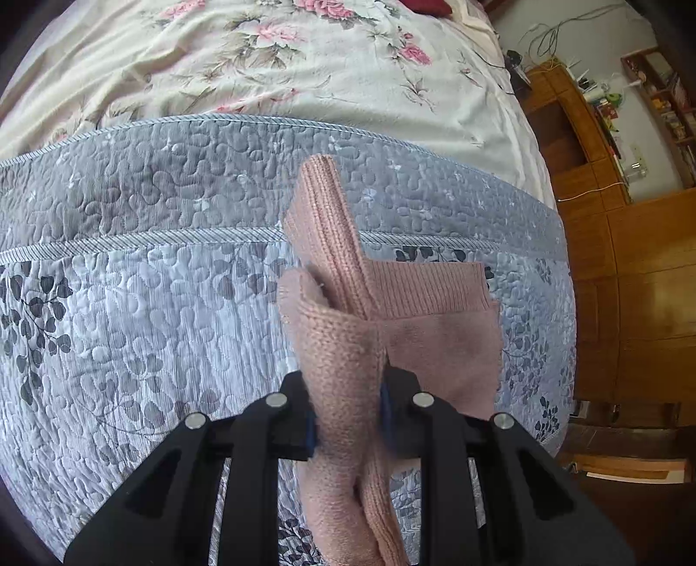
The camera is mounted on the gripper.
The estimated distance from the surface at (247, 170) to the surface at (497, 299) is seventeen inches.
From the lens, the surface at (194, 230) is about ten inches away.
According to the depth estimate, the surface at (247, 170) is eleven inches from the camera.
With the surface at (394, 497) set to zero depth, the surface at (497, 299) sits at five inches.
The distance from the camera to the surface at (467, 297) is fourteen inches.
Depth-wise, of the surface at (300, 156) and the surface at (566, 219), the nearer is the surface at (300, 156).
